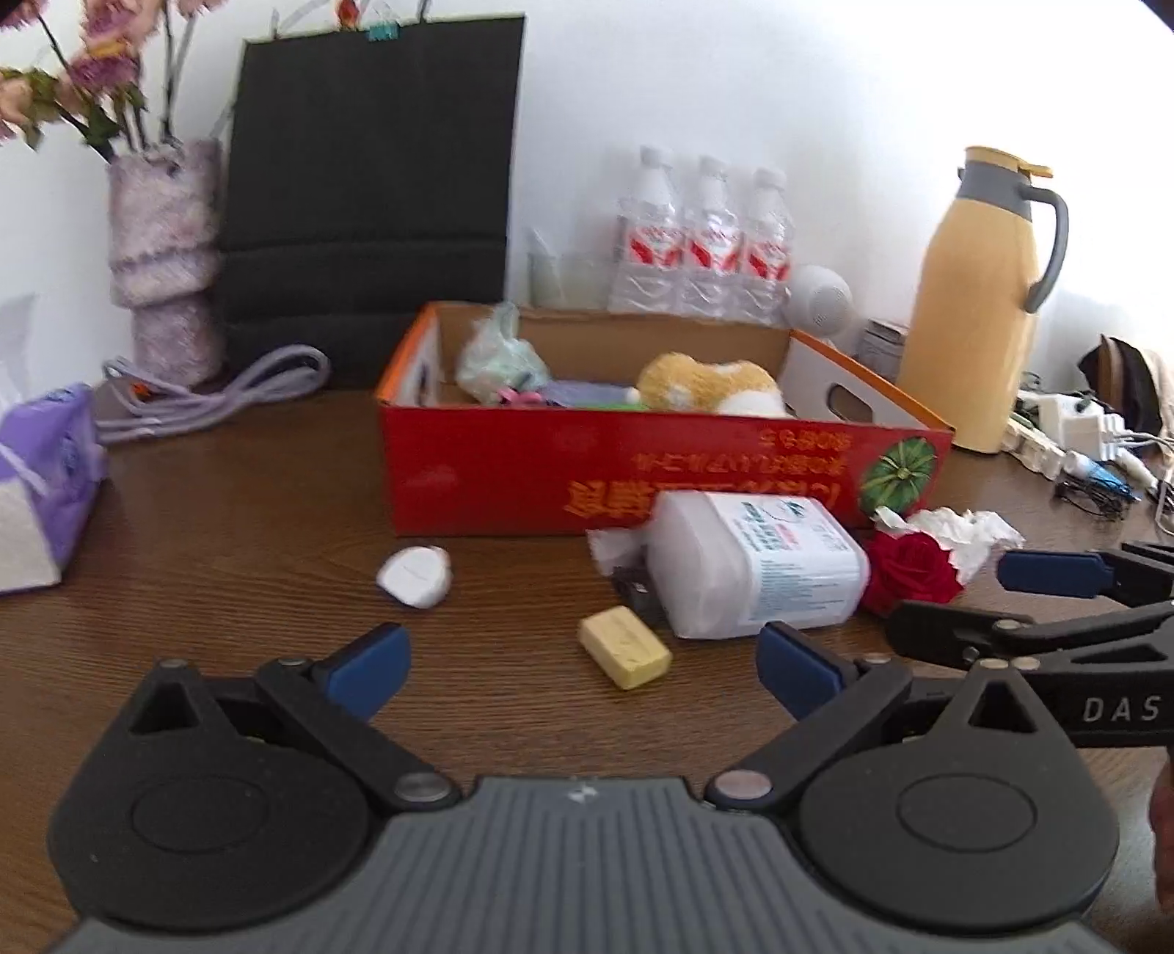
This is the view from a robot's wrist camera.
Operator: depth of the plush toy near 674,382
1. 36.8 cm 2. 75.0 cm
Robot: 1. 36.8 cm
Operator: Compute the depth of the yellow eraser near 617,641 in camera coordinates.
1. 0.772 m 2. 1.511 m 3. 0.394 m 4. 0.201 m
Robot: 4. 0.201 m
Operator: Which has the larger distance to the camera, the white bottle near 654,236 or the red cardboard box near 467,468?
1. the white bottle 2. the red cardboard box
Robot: 1. the white bottle
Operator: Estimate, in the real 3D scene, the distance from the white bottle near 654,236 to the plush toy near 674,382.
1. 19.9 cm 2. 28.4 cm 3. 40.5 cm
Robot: 1. 19.9 cm
